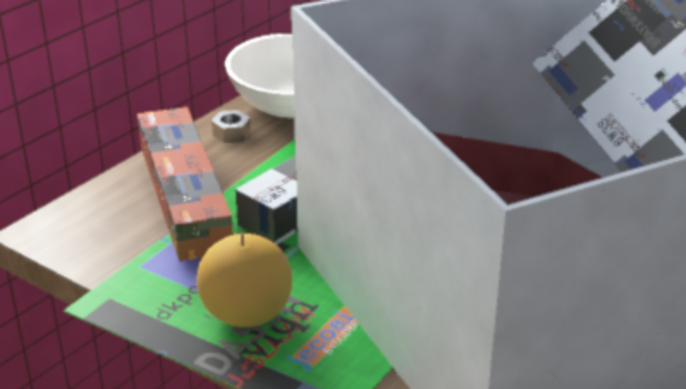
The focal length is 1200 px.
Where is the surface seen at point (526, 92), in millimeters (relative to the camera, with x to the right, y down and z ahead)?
(162, -90, 1050)

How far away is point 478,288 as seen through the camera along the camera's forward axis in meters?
0.736

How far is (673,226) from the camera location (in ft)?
2.488

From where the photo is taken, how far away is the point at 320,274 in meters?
0.994

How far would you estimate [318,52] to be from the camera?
88.0cm

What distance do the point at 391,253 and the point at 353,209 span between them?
0.198ft

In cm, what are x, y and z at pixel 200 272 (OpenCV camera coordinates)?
(-10.8, 6.0, 91.8)

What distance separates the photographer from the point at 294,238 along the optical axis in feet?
3.405

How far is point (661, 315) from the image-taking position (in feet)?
2.632

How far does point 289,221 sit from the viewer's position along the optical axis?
3.382 feet

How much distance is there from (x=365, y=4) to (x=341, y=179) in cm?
13.9

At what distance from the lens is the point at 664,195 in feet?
2.423

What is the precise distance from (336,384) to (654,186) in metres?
0.289
